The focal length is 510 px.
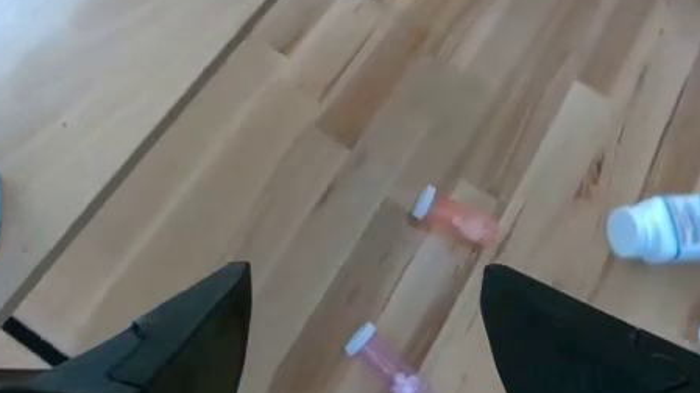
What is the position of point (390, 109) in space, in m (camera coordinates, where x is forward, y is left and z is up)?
(0.438, -0.034, 0.074)

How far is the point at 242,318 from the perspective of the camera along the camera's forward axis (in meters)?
0.095

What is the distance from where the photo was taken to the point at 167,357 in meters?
0.063

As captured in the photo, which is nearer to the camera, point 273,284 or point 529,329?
point 529,329

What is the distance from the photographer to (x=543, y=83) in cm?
46.3

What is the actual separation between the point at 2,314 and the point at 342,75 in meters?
0.313

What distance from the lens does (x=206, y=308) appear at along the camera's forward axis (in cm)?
7.9

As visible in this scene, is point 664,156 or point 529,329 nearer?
point 529,329

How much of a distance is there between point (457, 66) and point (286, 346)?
284mm

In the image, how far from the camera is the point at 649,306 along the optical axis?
408mm

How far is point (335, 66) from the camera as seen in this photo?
0.446 m

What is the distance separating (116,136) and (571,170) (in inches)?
14.17

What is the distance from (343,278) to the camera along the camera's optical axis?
0.389 meters

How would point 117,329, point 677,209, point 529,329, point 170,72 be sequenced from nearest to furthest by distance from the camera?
1. point 529,329
2. point 170,72
3. point 117,329
4. point 677,209

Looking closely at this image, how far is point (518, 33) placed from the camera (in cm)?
47.7

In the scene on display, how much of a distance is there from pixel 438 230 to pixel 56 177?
275mm

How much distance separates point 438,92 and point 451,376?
0.775 feet

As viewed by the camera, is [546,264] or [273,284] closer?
[273,284]

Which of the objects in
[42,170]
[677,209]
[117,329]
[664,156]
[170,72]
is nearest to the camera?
[42,170]

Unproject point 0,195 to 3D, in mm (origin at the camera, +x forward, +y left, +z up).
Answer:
(233, 167, 0)

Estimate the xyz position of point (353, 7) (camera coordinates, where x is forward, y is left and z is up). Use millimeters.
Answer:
(467, -2, 175)

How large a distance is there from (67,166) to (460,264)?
0.285m

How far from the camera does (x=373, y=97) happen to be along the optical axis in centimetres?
44.0
